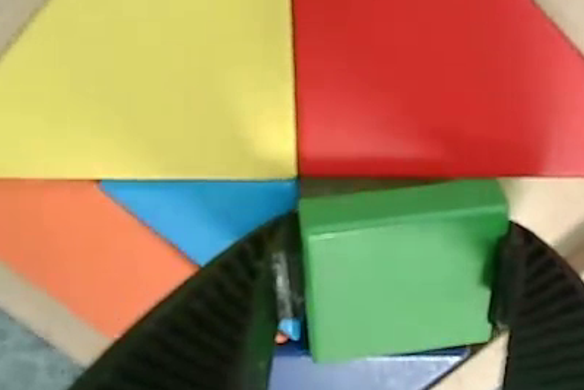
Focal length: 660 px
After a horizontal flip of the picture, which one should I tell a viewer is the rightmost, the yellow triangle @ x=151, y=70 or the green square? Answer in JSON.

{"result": "the yellow triangle"}

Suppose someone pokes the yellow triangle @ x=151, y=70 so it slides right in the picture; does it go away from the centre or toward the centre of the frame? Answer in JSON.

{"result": "toward the centre"}

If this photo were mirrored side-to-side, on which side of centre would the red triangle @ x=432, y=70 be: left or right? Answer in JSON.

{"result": "left"}

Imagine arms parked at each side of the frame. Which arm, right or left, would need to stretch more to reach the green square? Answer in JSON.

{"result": "left"}

